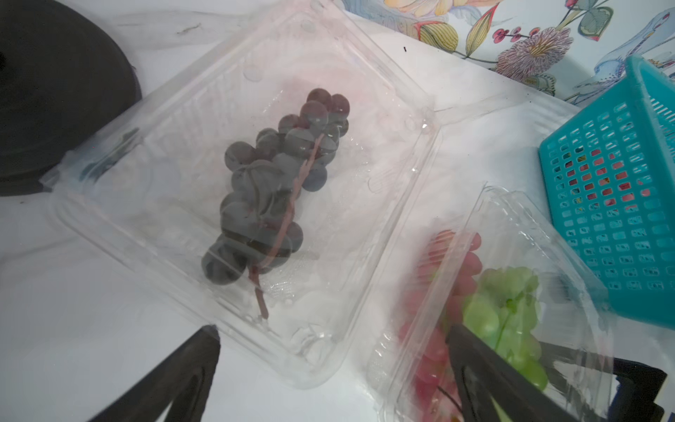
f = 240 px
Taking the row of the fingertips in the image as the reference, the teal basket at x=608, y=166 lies above it.
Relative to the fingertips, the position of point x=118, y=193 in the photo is higher.
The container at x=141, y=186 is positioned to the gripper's left.
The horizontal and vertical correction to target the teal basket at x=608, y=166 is 27.4 cm right and 1.5 cm up.
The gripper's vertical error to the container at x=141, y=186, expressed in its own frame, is 3.3 cm up.
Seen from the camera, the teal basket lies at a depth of 23.5 cm.
